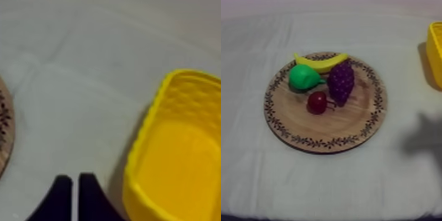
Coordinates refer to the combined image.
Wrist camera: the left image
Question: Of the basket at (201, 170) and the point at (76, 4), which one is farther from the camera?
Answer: The point at (76, 4)

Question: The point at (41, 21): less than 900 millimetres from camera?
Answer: Yes

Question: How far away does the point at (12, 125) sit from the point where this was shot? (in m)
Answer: 0.426 metres

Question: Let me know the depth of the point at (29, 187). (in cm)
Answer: 39.8 centimetres

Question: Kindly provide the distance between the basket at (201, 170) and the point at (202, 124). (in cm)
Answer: 7.2 centimetres

